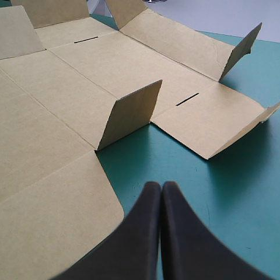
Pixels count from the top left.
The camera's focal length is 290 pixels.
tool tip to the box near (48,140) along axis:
8.8 inches.
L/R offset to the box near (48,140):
Left 5.4 inches.
